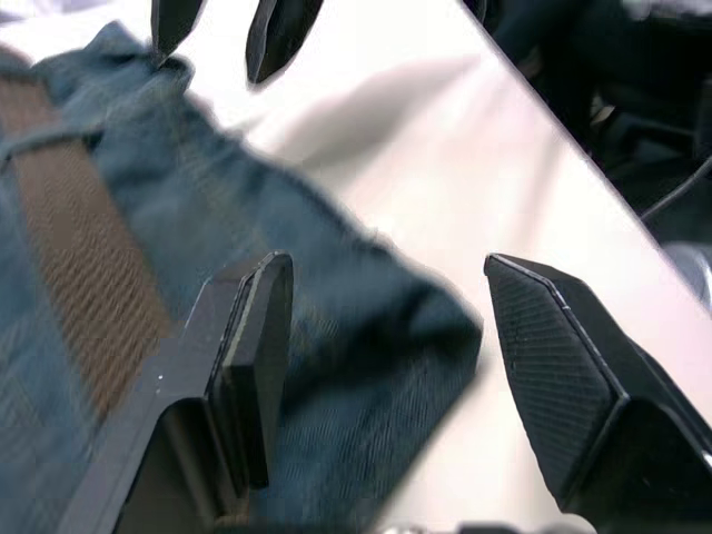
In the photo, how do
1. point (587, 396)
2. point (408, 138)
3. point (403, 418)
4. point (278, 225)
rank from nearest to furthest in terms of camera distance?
point (587, 396) → point (403, 418) → point (278, 225) → point (408, 138)

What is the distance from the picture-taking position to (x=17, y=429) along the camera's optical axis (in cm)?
11.7

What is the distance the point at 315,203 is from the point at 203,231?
1.92 inches

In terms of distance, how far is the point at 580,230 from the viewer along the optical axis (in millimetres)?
177

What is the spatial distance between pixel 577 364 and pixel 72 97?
30.2 centimetres

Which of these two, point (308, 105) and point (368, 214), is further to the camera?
point (308, 105)

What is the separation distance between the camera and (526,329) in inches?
3.09

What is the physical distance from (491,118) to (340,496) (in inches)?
8.48

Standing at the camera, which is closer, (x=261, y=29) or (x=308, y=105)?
(x=261, y=29)

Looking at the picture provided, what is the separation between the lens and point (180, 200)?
7.67 inches

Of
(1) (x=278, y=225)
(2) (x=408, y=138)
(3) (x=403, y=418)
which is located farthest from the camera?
(2) (x=408, y=138)

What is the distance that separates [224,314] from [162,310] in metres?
0.071

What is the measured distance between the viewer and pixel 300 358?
4.93 inches

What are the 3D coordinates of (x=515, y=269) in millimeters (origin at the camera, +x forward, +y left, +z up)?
(84, -31, -1)

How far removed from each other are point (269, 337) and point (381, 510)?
2.65 inches

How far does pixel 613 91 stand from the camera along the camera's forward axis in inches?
33.09

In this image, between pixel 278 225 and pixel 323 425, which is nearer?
pixel 323 425

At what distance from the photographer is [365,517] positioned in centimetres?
10.9

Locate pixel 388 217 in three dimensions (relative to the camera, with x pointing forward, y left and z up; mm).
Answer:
(196, -16, 22)

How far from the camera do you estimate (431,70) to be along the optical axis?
0.305m

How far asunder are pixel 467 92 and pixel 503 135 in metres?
0.057

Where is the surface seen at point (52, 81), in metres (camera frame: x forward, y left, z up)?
(0.273, 0.189, 0.116)

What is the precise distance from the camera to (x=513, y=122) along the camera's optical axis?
0.800ft
